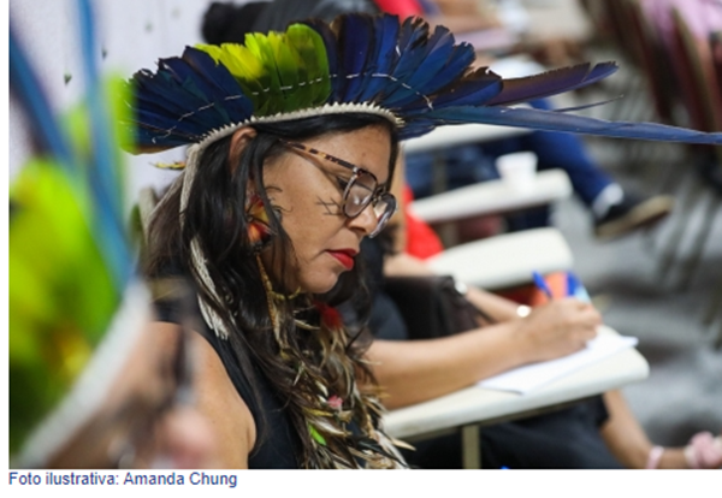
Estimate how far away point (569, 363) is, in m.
3.335
